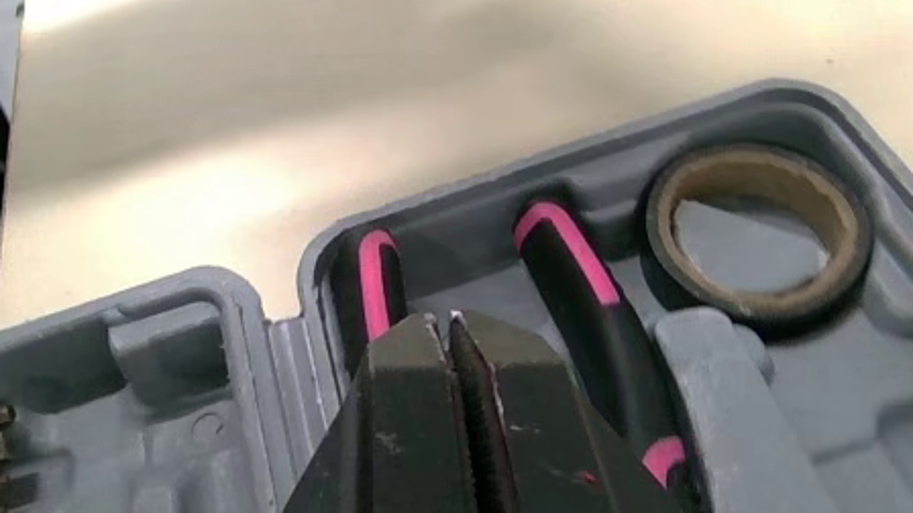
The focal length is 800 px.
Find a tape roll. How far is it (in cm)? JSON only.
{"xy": [769, 174], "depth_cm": 16.5}
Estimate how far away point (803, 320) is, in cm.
14.8
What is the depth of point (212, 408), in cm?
16.8
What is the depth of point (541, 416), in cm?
6.9
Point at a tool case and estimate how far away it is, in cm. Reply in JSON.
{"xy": [176, 408], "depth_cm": 17.2}
